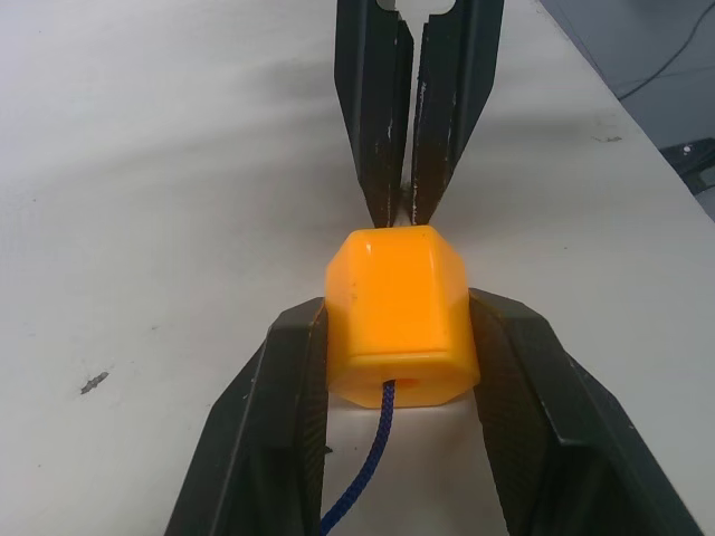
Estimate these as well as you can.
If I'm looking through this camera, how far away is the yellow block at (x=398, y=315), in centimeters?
Close to 8.2 centimeters.

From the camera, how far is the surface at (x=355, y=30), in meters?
0.095 meters from the camera.

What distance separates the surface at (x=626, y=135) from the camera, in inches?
5.1 inches from the camera.

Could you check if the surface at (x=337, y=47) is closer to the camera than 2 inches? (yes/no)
no

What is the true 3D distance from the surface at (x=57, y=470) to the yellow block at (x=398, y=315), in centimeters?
Around 8.6 centimeters, point to point.

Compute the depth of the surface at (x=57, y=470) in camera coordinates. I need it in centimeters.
It's 9.8 centimeters away.

